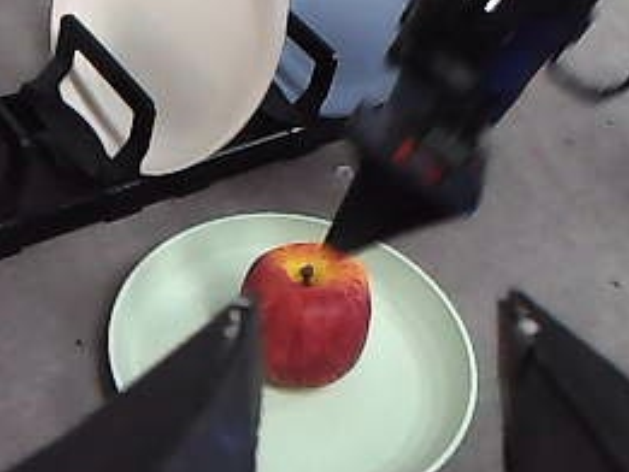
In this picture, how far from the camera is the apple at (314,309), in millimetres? About 568 millimetres
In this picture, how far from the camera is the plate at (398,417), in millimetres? About 602 millimetres
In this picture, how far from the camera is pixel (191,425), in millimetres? About 101 millimetres
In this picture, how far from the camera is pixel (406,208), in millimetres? About 483 millimetres
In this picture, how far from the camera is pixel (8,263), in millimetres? About 638 millimetres
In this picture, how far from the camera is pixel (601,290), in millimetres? About 717 millimetres
